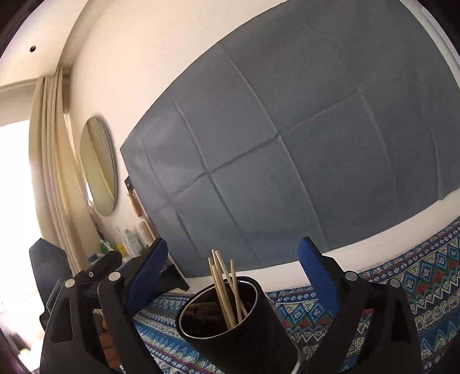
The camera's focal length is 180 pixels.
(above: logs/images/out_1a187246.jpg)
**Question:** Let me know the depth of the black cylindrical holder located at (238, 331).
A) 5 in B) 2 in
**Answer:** A) 5 in

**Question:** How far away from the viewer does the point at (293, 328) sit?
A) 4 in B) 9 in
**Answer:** B) 9 in

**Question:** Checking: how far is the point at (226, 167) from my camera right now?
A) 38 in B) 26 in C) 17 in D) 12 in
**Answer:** C) 17 in

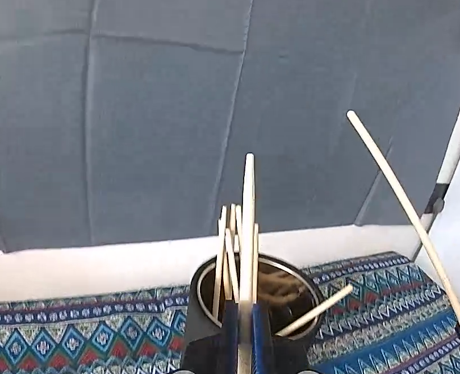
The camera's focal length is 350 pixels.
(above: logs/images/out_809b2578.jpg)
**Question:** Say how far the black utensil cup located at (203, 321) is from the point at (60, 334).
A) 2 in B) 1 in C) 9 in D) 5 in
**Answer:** C) 9 in

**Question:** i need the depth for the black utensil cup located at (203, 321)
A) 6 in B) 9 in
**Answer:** B) 9 in

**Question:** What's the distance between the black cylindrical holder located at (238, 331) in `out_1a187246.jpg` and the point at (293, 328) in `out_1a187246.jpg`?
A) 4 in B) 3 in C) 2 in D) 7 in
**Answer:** D) 7 in

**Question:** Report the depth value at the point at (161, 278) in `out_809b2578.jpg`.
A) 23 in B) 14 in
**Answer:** A) 23 in

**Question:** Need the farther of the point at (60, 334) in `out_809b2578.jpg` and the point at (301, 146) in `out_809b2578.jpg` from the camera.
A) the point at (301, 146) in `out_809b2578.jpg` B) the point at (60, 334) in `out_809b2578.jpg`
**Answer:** A) the point at (301, 146) in `out_809b2578.jpg`

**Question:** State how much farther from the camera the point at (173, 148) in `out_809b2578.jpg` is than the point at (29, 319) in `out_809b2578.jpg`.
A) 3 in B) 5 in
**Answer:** B) 5 in

